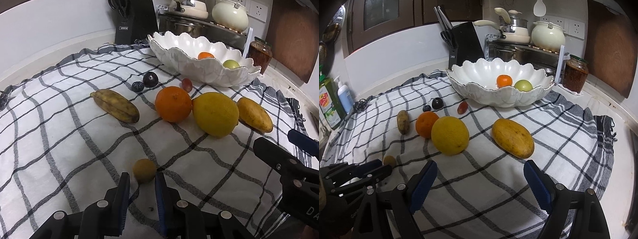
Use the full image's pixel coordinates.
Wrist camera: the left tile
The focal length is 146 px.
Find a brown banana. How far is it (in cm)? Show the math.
Position in the image: (116, 105)
Edges: (109, 114), (122, 95)
Span in pixels = √((122 - 109)² + (114 - 95)²) = 23 px
Real span ≈ 2.9 cm
Distance = focal length × real span / span in pixels = 146 × 2.9 / 23 = 18.4 cm
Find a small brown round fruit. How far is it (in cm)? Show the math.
Position in the image: (144, 170)
Edges: (138, 159), (151, 181)
Span in pixels = √((151 - 138)² + (181 - 159)²) = 26 px
Real span ≈ 2.3 cm
Distance = focal length × real span / span in pixels = 146 × 2.3 / 26 = 12.9 cm
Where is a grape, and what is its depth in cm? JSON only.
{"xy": [186, 83], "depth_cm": 23.8}
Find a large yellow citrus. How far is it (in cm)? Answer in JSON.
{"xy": [215, 114], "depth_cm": 15.0}
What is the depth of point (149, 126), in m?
0.185
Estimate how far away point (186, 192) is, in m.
0.130
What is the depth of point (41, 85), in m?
0.264
